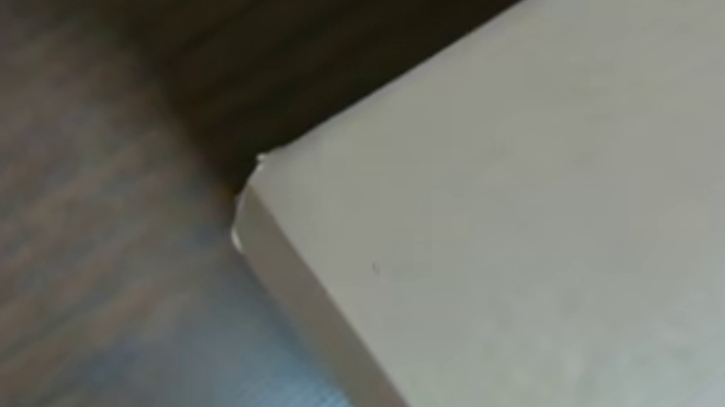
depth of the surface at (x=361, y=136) 6.7 inches
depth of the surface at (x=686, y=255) 7.2 inches
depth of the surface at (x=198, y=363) 10.2 inches
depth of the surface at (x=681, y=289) 7.2 inches
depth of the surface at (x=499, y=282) 6.8 inches
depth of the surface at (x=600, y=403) 7.0 inches
